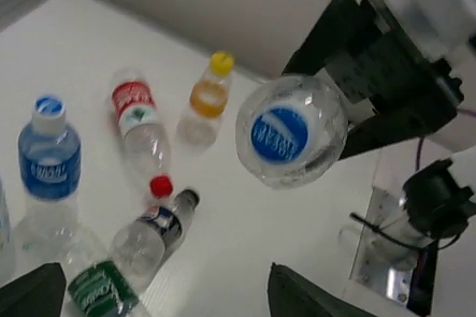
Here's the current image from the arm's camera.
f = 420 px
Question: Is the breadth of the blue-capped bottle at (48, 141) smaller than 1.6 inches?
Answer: No

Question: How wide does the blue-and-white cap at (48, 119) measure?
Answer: About 1.1 inches

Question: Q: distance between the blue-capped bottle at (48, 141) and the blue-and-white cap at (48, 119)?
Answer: About 1.1 inches

